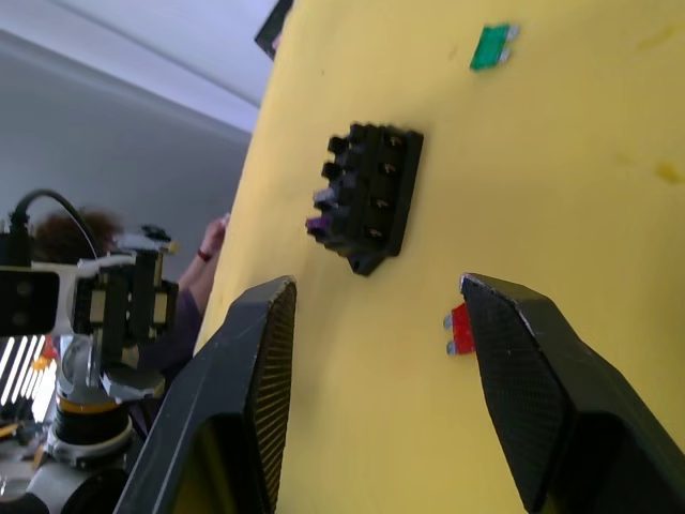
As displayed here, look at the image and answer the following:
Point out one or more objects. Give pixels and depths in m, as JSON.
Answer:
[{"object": "red fuse", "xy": [460, 327], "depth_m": 0.143}, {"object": "purple fuse", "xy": [318, 226], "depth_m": 0.211}]

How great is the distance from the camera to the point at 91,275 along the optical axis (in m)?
0.260

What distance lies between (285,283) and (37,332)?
22.8 centimetres

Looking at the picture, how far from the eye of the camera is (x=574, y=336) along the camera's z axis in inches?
2.64

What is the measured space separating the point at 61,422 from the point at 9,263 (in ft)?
0.644

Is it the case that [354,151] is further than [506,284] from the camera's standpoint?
Yes

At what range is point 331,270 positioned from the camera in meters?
0.253

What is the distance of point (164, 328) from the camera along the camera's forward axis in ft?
0.909

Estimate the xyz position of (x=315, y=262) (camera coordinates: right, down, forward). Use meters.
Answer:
(-0.019, 0.006, 0.275)

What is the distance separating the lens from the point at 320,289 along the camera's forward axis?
0.259 m

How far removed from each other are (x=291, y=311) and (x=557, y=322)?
52 millimetres

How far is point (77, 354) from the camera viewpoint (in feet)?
1.065

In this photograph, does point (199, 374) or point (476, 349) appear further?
point (476, 349)

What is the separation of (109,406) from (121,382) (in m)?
0.167

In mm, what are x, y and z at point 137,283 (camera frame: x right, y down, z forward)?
(-131, 18, 265)

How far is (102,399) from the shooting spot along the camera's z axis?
1.160 feet

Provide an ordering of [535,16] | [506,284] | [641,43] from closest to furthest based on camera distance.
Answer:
[506,284]
[641,43]
[535,16]

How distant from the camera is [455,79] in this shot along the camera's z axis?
195 mm
